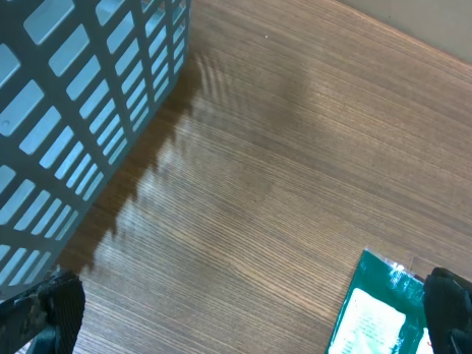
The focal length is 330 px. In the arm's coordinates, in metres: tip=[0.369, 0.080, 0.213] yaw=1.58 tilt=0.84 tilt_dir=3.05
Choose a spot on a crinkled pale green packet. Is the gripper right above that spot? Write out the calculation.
Crinkled pale green packet: at (380, 327)
Spot straight below the gripper: (225, 297)
Gap right in the picture: about 0.143 m
Gap up in the picture: about -0.024 m
Picture right, in the arm's axes = (cos(yaw), sin(yaw)) = (cos(1.58), sin(1.58)) = (-0.009, 1.000)
Picture up, in the arm's axes = (-sin(yaw), cos(yaw)) = (-1.000, -0.009)
Move = gap right * picture right + gap up * picture up = 0.143 * (-0.009, 1.000) + (-0.024) * (-1.000, -0.009) = (0.023, 0.143) m
Goal = tip + move = (0.369, 0.080) + (0.023, 0.143) = (0.392, 0.223) m
Length of the move = sqrt(0.023^2 + 0.143^2) = 0.145 m
Lined up (within 0.02 m)? 0.145 >= 0.02, so no
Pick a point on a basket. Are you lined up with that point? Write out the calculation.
Basket: at (57, 59)
Spot straight below the gripper: (225, 297)
Gap right in the picture: about -0.092 m
Gap up in the picture: about 0.103 m
Picture right, in the arm's axes = (cos(yaw), sin(yaw)) = (cos(1.58), sin(1.58)) = (-0.009, 1.000)
Picture up, in the arm's axes = (-sin(yaw), cos(yaw)) = (-1.000, -0.009)
Move = gap right * picture right + gap up * picture up = -0.092 * (-0.009, 1.000) + 0.103 * (-1.000, -0.009) = (-0.102, -0.093) m
Goal = tip + move = (0.369, 0.080) + (-0.102, -0.093) = (0.267, -0.013) m
Length of the move = sqrt((-0.102)^2 + (-0.093)^2) = 0.138 m
Lined up (within 0.02 m)? 0.138 >= 0.02, so no
